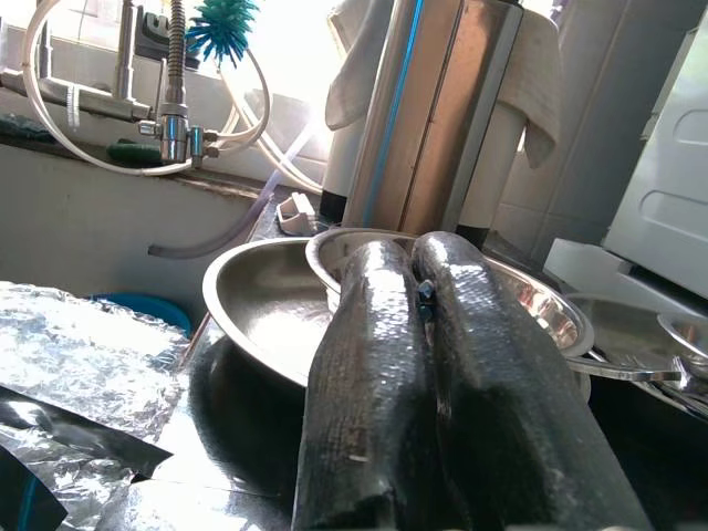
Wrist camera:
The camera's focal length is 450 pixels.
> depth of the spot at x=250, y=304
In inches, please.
9.5
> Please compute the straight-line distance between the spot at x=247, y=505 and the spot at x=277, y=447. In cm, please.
2.7
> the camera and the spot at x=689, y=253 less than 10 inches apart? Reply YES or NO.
NO
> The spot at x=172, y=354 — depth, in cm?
17.2
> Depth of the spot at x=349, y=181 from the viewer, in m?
0.488
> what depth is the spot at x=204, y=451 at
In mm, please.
151
